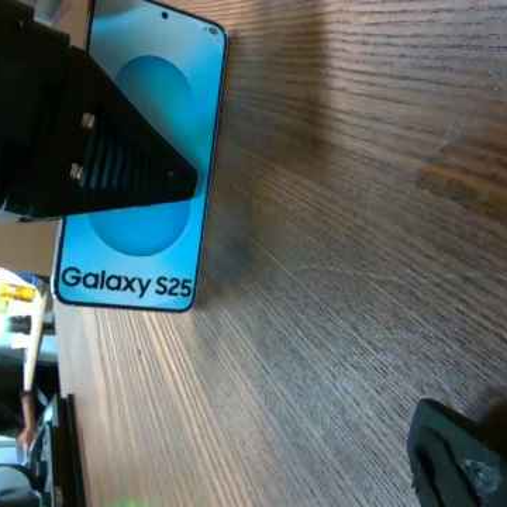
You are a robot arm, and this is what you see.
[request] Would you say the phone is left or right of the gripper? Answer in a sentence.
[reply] I'd say left.
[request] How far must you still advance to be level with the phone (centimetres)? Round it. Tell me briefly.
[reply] About 12 cm along the axis.
